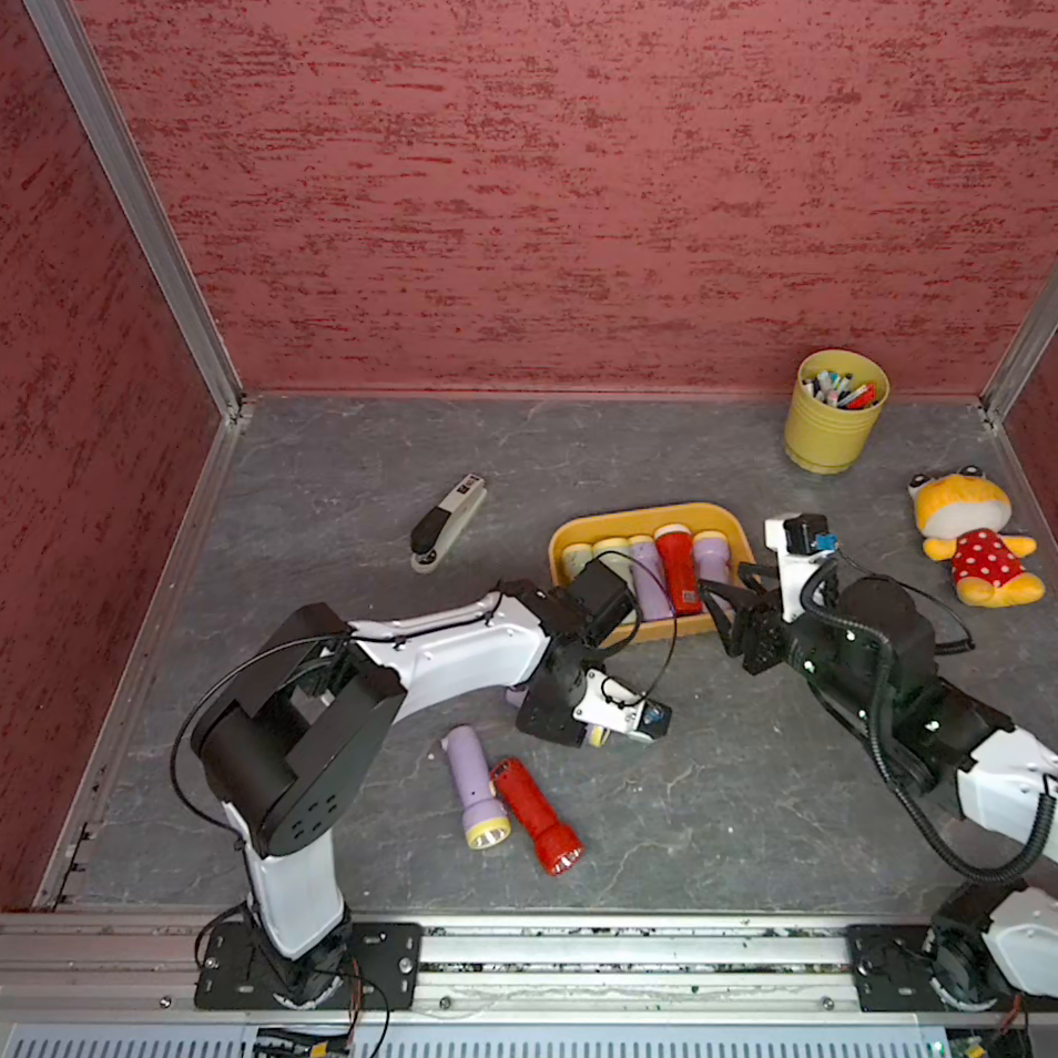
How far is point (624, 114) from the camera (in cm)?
91.2
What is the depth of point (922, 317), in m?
1.153
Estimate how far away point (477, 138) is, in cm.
93.8
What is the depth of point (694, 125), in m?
0.922
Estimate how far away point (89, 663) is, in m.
0.933
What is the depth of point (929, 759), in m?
0.586
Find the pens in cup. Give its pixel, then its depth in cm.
(840, 392), 110.2 cm
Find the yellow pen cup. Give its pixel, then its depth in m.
(834, 413), 1.032 m
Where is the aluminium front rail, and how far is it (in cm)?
(31, 967), 76.6 cm
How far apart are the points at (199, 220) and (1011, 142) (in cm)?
101.0
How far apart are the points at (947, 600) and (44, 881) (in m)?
1.075
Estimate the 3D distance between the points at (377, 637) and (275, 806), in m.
0.115
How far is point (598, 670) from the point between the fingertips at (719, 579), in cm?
15.8
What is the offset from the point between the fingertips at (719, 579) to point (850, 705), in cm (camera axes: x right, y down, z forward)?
8.1, 8.4, -14.9
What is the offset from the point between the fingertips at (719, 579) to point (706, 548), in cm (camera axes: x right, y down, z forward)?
2.1, -1.2, 20.9
